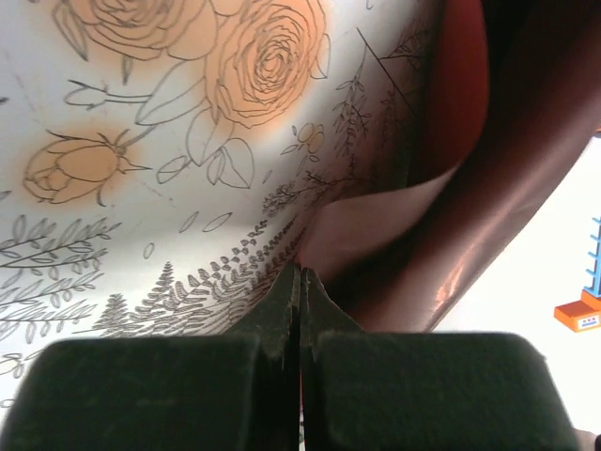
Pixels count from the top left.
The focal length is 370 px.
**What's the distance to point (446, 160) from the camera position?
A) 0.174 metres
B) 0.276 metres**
A

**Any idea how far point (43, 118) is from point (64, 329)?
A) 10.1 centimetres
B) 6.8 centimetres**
B

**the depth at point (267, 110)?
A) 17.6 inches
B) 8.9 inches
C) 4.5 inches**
C

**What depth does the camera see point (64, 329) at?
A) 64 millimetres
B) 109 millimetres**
B

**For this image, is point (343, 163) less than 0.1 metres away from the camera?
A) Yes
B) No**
B

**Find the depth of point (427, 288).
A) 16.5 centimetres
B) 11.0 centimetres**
A

